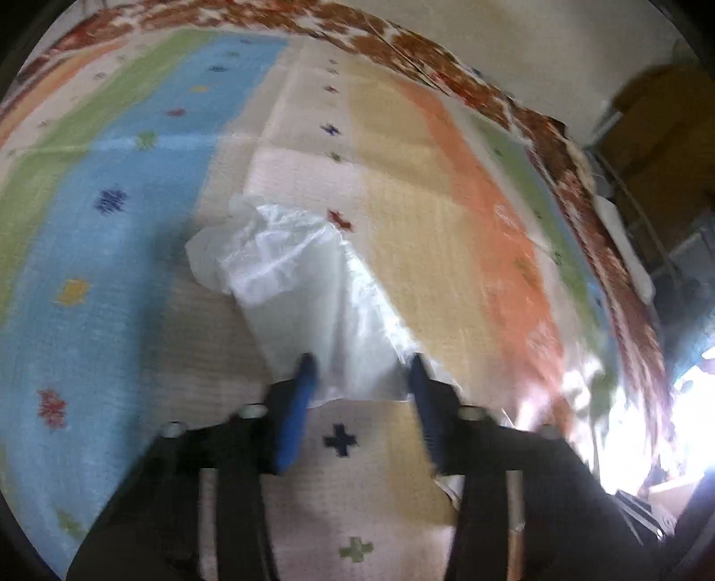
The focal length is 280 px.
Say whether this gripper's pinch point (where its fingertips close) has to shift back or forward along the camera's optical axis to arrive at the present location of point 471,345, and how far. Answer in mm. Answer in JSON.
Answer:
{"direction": "forward", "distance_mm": 33}

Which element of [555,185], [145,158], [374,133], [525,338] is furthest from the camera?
[555,185]

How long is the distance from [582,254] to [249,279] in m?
0.57

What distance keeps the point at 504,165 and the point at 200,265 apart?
480 mm

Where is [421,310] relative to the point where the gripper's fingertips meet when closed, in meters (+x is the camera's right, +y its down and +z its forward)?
(0.035, -0.026, 0.027)

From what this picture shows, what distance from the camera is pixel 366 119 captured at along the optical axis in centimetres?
24.4

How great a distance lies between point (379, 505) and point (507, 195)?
37.0 centimetres

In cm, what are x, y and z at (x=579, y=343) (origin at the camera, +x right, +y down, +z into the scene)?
(25.9, 5.7, 24.7)

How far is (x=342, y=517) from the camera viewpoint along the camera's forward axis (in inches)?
3.66

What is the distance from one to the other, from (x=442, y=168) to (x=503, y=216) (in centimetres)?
8.6

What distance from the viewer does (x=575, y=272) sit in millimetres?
334

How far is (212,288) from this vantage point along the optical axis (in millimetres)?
115

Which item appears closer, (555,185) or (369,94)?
(369,94)

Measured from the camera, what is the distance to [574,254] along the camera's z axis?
374 mm

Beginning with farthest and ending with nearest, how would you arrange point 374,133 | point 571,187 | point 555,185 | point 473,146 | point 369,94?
point 571,187
point 555,185
point 473,146
point 369,94
point 374,133

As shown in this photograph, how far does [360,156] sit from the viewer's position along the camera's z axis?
0.20 metres

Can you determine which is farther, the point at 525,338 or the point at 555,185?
the point at 555,185

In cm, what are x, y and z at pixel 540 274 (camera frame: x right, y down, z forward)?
(19.6, -2.4, 25.5)

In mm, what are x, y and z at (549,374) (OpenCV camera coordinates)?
(166, 70, 195)

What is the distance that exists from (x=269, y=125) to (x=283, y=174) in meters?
0.07

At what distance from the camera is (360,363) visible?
117 millimetres

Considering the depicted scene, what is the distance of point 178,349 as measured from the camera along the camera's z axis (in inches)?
3.87

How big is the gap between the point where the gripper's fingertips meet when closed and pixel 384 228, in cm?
9.0

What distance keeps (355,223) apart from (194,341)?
0.370 feet

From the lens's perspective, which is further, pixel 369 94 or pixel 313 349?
pixel 369 94

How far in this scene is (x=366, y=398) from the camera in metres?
0.12

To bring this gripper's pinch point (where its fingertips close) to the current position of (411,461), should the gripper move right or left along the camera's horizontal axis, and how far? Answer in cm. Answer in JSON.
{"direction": "right", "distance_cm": 2.5}
